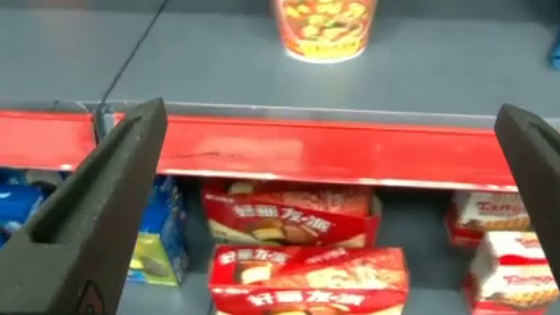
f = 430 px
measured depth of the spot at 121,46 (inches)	13.3
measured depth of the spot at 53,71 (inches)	12.6
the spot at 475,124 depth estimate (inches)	10.2
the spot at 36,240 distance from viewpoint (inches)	3.2
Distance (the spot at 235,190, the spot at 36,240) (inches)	19.6
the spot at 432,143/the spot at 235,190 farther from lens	spot at 235,190
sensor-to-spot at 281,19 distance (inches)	11.7
